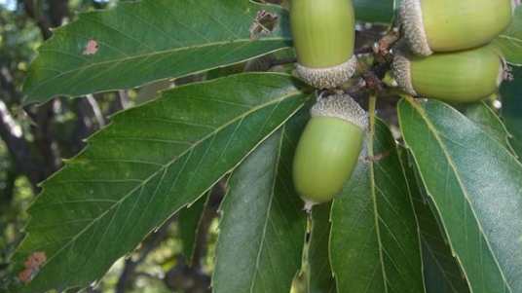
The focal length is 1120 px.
What distance separates the acorn cap at [328, 74] from the camera? [centimetres] -> 26.4 cm.
How far into the scene is the green leaf at [147, 173], counting from the camera? [centimetres] -> 28.2 cm.
Where along the depth axis is the green acorn at [328, 149], counting from the camera? [centimetres] -> 25.9 cm.
the depth at pixel [289, 101]? [centimetres] -> 28.4 cm.
Is pixel [364, 242] out past 20 cm from the camera? True or false? -> True.
Along the viewing direction, how far away is pixel [351, 221]? [centimetres] -> 29.6 cm.
